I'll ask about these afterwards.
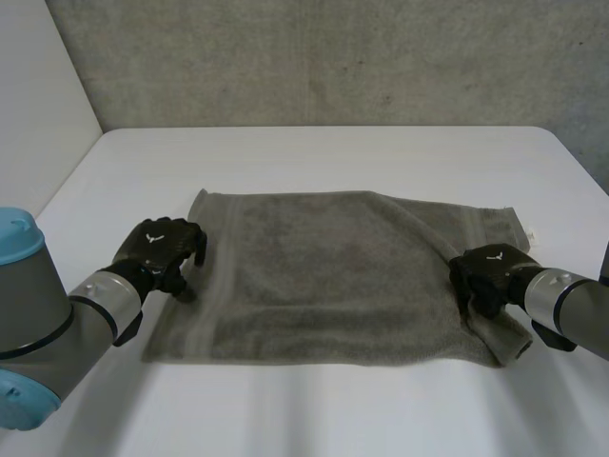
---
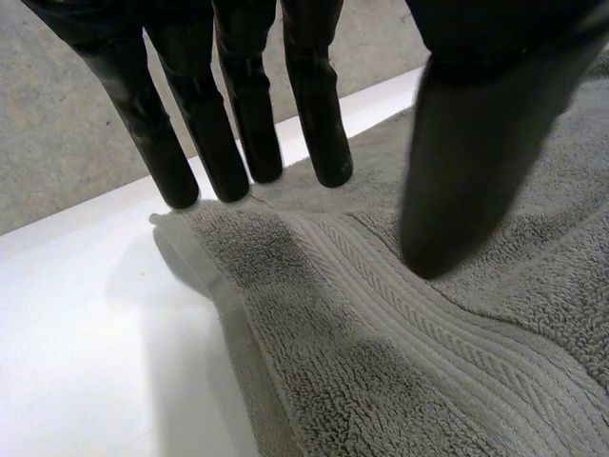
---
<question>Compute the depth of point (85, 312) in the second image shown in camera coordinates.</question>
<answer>The camera is 0.286 meters from point (85, 312) in the second image shown.</answer>
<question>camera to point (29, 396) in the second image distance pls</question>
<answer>Looks like 0.217 meters.</answer>
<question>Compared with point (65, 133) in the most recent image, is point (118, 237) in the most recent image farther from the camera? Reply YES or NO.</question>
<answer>NO</answer>
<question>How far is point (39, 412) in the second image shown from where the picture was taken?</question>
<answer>Somewhere near 0.204 meters.</answer>
